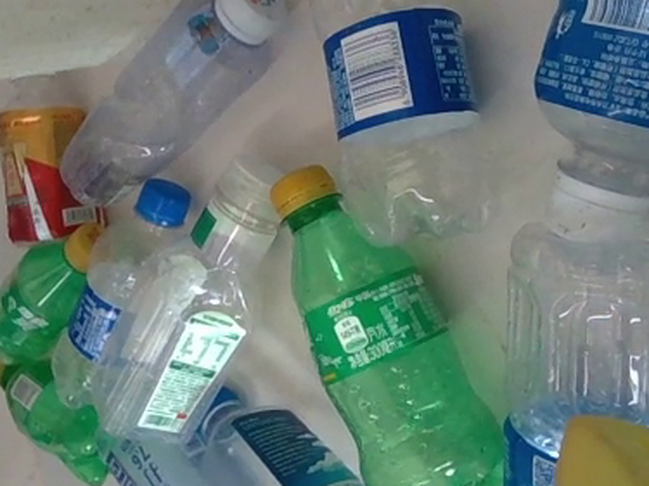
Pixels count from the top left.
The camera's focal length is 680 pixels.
Is the green bottle seen at (x=426, y=433) most distant from the left or right edge of the photo?
=> left
Suppose the image is mirrored top-to-bottom; is the green bottle seen at (x=426, y=433) then positioned lower in it than the blue label seen at (x=395, y=64)?
=> no
Suppose the gripper picks items starting from the bottom of the frame and working up. Which of the blue label seen at (x=395, y=64) or the green bottle seen at (x=426, y=433) does it pick first?
=> the green bottle
